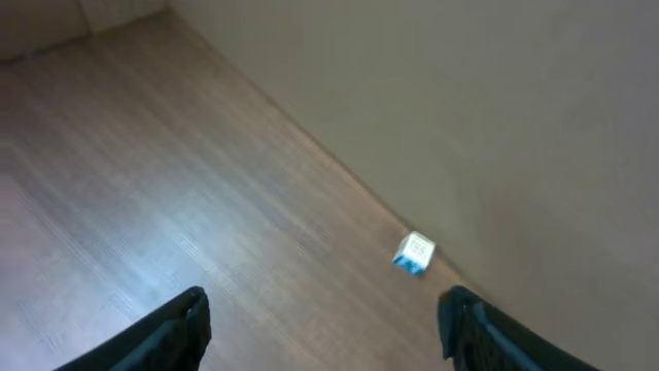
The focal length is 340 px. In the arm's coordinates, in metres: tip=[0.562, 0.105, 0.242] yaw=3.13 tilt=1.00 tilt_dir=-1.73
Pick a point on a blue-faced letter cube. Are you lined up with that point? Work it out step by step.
Blue-faced letter cube: at (414, 253)
Spot straight below the gripper: (265, 357)
Error right in the picture ≈ 0.148 m
Error up in the picture ≈ 0.105 m
Picture right, in the arm's axes = (cos(yaw), sin(yaw)) = (cos(3.13), sin(3.13)) = (-1.000, 0.012)
Picture up, in the arm's axes = (-sin(yaw), cos(yaw)) = (-0.012, -1.000)
Move = error right × picture right + error up × picture up = 0.148 × (-1.000, 0.012) + 0.105 × (-0.012, -1.000) = (-0.149, -0.103) m
New position = tip + move = (0.562, 0.105) + (-0.149, -0.103) = (0.413, 0.002) m
Distance to move = √((-0.149)² + (-0.103)²) = 0.181 m
Lined up (within 0.02 m)? 0.181 ≥ 0.02, so no
